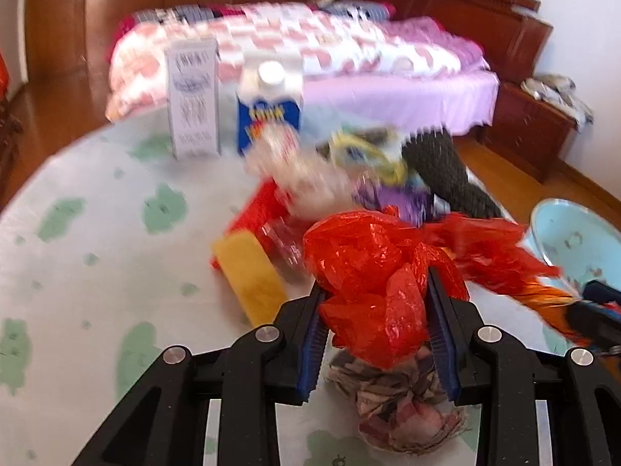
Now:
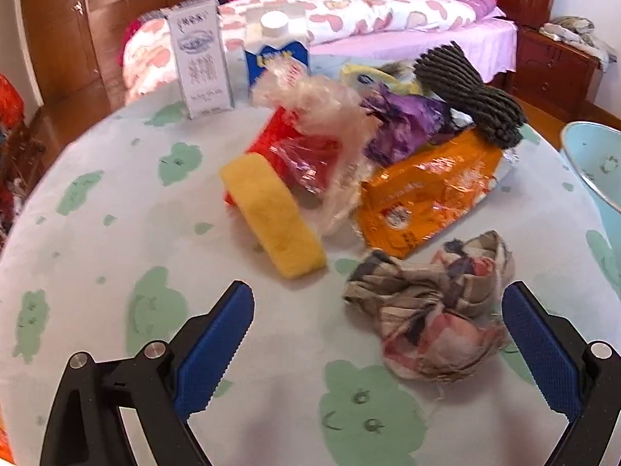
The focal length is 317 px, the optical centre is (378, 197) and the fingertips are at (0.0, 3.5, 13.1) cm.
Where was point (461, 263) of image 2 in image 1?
[429, 360]
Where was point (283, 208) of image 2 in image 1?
[273, 295]
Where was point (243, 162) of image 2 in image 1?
[236, 241]
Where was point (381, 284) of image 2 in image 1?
[360, 372]
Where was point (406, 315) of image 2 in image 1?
[380, 401]
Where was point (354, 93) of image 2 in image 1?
[346, 180]
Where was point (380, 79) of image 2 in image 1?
[369, 156]
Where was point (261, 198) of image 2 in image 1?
[253, 283]
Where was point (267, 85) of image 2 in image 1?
[261, 155]
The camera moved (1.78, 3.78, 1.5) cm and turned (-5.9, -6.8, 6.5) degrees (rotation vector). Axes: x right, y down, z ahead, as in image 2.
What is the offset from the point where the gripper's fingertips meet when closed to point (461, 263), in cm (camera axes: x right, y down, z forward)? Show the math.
In image 1: (429, 360)
Lens distortion: too large to triangulate
Depth by eye ≈ 13.6 cm
Right of the camera ≈ 3.7 cm
Down from the camera ≈ 2.9 cm
Offset = (right, down, depth) - fingertips = (3.7, 2.9, 13.6) - (0.0, 3.5, 13.1) = (3.7, -0.6, 0.5) cm
Would closing now pinch that exact spot? maybe
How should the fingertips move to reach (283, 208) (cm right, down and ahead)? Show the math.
In image 1: (273, 295)
Lens distortion: too large to triangulate
Depth by eye ≈ 16.9 cm
Right of the camera = (x - centre x) · depth / focal length = (283 - 378) · 16.9 / 317 = -5.1 cm
Down from the camera = (y - centre y) · depth / focal length = (208 - 197) · 16.9 / 317 = 0.6 cm
Offset = (right, down, depth) - fingertips = (-5.1, 0.6, 16.9) - (0.0, 3.5, 13.1) = (-5.1, -2.9, 3.8) cm
Would closing now pinch that exact spot? no
